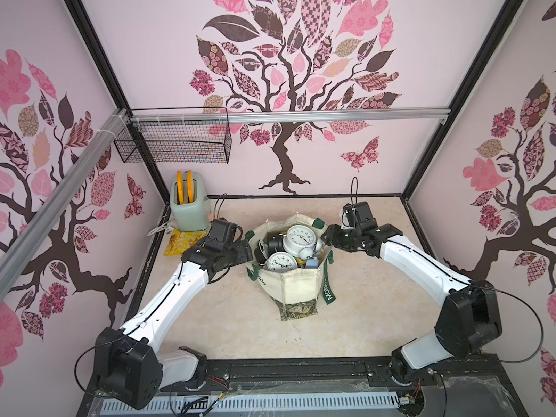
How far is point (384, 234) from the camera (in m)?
0.612
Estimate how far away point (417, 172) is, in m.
1.148
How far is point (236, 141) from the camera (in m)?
1.052
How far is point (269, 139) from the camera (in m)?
1.058
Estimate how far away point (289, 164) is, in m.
1.160
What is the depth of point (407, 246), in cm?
56.0
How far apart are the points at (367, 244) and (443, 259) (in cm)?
61.9
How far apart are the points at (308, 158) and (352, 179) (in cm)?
48.2
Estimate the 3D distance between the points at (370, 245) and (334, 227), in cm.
17.2
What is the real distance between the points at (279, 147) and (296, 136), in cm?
8.8
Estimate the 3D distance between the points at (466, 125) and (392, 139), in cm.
25.1
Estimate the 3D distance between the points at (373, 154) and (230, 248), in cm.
79.2
